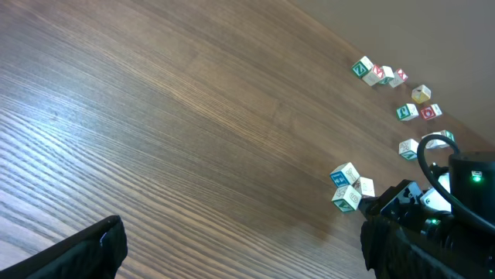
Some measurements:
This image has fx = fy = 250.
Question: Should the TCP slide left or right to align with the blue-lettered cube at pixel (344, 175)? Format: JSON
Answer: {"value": "right"}

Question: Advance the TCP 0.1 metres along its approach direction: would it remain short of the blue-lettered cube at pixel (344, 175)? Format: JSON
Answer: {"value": true}

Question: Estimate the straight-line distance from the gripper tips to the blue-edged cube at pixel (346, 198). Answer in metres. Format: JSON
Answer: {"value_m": 0.34}

